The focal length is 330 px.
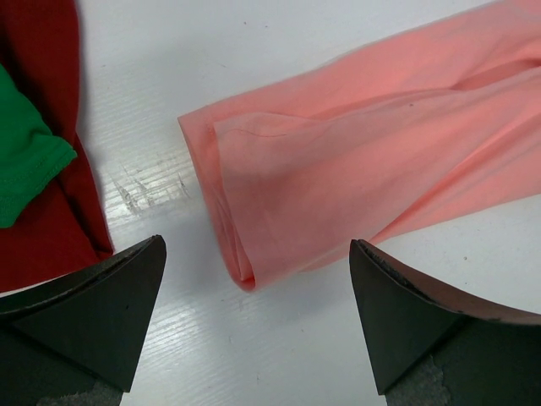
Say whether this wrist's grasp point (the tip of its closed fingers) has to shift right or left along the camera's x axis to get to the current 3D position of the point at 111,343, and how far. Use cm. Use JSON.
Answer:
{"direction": "left", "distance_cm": 4.2}

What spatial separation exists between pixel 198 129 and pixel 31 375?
18.3 centimetres

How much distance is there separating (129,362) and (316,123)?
0.593 ft

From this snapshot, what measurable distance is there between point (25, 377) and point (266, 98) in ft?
0.698

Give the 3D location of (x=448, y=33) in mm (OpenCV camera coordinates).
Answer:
(144, -138, 262)

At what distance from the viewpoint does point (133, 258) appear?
115 millimetres

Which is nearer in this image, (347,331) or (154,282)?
(154,282)

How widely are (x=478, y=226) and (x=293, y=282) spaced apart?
174mm

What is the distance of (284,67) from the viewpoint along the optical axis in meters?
0.249

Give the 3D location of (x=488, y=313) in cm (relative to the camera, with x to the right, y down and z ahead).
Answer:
(4.6, 2.3, 6.9)

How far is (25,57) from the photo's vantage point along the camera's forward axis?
0.198 meters

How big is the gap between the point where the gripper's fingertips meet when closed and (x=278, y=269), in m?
0.066

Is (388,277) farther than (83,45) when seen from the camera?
No

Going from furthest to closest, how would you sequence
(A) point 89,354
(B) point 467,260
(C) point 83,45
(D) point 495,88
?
(B) point 467,260
(D) point 495,88
(C) point 83,45
(A) point 89,354

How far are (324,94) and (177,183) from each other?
0.420 ft

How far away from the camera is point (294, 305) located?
0.261m

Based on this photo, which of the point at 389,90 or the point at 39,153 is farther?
the point at 389,90

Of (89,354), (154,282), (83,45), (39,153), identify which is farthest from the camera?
(83,45)

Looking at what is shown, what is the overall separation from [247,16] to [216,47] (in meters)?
0.033

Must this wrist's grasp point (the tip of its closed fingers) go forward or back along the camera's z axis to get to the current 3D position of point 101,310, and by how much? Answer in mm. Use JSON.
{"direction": "back", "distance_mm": 55}

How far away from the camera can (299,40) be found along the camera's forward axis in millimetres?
250

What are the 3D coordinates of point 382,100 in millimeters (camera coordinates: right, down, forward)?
(87, -81, 254)

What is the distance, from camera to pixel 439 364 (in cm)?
7.1

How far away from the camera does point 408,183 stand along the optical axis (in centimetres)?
24.7

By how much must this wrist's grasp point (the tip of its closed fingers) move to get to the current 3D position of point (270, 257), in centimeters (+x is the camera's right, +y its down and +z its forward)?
(0.7, 1.6, 6.7)

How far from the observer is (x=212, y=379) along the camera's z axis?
0.251 m

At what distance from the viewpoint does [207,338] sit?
0.248 meters
